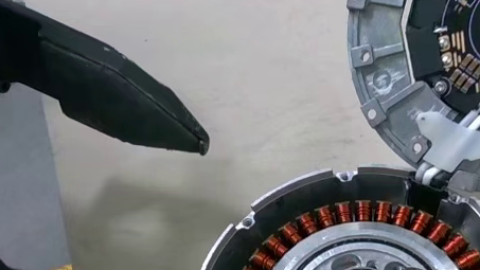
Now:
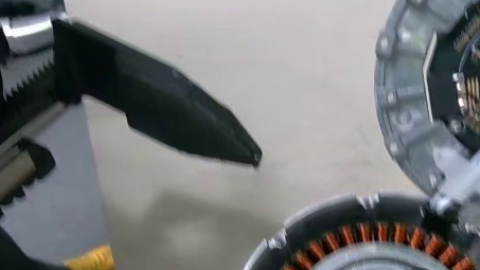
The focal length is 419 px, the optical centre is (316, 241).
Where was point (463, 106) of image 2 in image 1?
[448, 63]
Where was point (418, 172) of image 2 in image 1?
[400, 140]
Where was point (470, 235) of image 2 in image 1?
[463, 209]
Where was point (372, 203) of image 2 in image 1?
[350, 178]
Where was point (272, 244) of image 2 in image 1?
[240, 229]
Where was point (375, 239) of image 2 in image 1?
[356, 220]
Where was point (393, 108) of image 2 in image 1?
[370, 69]
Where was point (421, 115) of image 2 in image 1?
[401, 76]
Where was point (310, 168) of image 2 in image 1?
[285, 150]
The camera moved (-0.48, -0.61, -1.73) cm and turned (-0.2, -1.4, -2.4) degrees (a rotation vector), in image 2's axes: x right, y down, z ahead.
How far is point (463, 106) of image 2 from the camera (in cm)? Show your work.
Match in image 1: (448, 63)
Lens distortion: small
With the camera's turn undone = (448, 63) rotated by (0.2, 1.4, 2.4) degrees = (467, 66)
Parallax in y = 66 − 106 = -40 px
Pixels from centre = 66 − 241 = -175 px
Depth = (focal length × move down − pixels from centre × move ahead) / parallax = (419 × (-0.61) − (-175) × (-1.73)) / (-40) = (-255.59 − 302.75) / (-40) = -558.34 / (-40) = 14.0 cm
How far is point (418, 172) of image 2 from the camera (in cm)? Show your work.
Match in image 1: (400, 140)
Lens distortion: small
With the camera's turn undone = (400, 140) rotated by (0.2, 1.4, 2.4) degrees = (415, 142)
Parallax in y = 142 − 172 = -30 px
Pixels from centre = 142 − 241 = -99 px
Depth = (focal length × move down − pixels from centre × move ahead) / parallax = (419 × (-0.61) − (-99) × (-1.73)) / (-30) = (-255.59 − 171.27) / (-30) = -426.86 / (-30) = 14.2 cm
